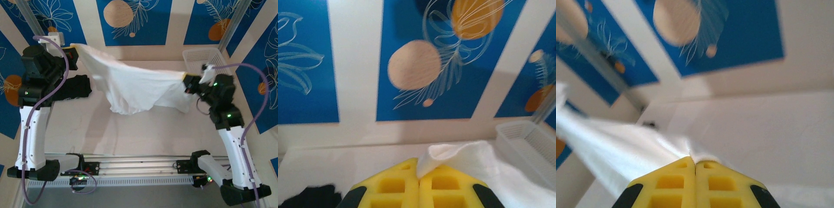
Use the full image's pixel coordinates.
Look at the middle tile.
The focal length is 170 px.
Guess how far the basket near (528, 145) is from the lens. Answer in metres. No need to be exact.

Around 0.86 m.

Guess how far the point at (521, 6) is from the lens. Answer in metres. No need to be exact.

Around 0.51 m.

Guess how far the point at (543, 22) is from the lens. Answer in metres. No need to be exact.

Around 0.55 m.

